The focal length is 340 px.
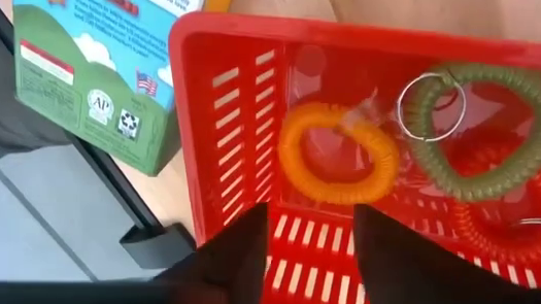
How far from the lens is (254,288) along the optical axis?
0.256ft

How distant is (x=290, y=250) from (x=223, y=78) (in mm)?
88

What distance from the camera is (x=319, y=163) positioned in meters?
0.148

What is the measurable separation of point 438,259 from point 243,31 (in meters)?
0.065

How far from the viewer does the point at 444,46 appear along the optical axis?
6.4cm

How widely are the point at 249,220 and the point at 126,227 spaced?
8.31 inches

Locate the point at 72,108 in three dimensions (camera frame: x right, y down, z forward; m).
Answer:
(-0.088, -0.019, 0.152)

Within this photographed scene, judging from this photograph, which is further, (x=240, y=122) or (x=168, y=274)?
(x=240, y=122)

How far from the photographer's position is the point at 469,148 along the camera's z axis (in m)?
0.122

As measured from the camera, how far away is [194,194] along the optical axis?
10.9cm

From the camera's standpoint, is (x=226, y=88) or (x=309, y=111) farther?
(x=309, y=111)

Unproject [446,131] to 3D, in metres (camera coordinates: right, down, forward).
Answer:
(0.068, -0.008, 0.124)

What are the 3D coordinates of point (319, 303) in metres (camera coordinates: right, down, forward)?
(0.021, 0.063, 0.137)

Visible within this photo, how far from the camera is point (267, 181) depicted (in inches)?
6.05

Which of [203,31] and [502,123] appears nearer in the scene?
[203,31]

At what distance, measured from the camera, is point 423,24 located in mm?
115

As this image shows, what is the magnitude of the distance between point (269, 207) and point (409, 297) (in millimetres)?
103

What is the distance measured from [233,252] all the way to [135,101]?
0.305 ft

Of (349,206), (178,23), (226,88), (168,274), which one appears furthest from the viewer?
(349,206)

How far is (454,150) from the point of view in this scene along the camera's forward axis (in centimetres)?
12.4

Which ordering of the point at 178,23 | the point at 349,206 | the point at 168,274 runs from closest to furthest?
1. the point at 168,274
2. the point at 178,23
3. the point at 349,206

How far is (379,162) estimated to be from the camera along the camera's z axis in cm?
12.5

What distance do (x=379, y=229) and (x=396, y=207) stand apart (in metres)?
0.071
